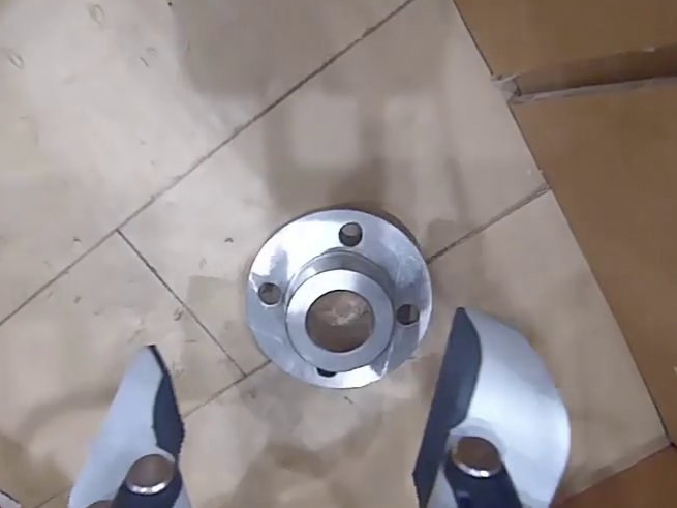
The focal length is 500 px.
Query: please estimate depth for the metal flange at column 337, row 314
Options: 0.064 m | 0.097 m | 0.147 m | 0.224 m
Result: 0.147 m
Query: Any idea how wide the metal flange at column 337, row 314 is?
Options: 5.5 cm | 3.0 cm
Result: 5.5 cm
